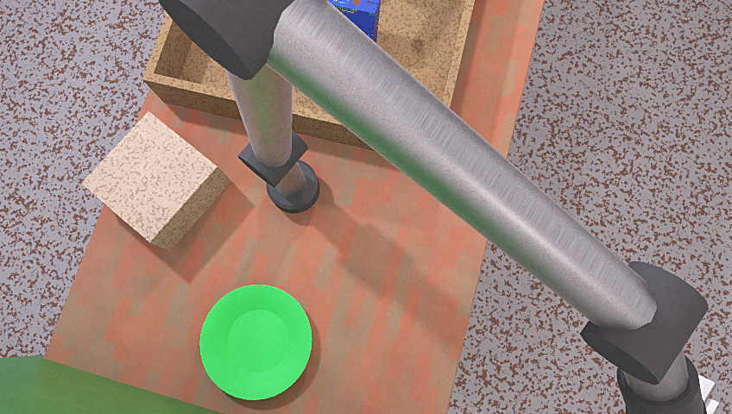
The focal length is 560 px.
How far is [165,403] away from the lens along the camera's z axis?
675mm

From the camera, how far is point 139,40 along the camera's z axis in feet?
5.329

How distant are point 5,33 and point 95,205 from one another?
0.615 m

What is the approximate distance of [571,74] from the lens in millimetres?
1565

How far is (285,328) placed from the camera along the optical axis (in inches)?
28.62

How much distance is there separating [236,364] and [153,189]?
0.812ft

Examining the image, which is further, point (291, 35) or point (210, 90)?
point (210, 90)

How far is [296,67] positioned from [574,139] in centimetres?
141.5

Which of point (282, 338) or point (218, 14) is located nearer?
point (218, 14)

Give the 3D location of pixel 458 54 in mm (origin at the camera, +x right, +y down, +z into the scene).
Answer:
(121, -199, 730)

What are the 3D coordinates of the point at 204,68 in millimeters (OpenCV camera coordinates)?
(-236, -202, 814)

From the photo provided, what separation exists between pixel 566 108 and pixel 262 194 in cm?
107.1

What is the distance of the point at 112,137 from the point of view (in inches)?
61.39

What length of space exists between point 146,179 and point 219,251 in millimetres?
133

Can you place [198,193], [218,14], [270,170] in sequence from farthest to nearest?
[198,193], [270,170], [218,14]

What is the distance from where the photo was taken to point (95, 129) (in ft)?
5.137

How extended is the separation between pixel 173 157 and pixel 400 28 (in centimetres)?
37.2

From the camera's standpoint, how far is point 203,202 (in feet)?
2.438

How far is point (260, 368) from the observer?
71.6 centimetres

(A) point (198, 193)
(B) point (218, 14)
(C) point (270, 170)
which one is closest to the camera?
(B) point (218, 14)

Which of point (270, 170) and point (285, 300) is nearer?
point (270, 170)

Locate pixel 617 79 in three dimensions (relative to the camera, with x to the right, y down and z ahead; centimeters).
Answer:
(70.2, -35.5, 155.8)

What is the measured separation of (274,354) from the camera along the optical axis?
28.34 inches
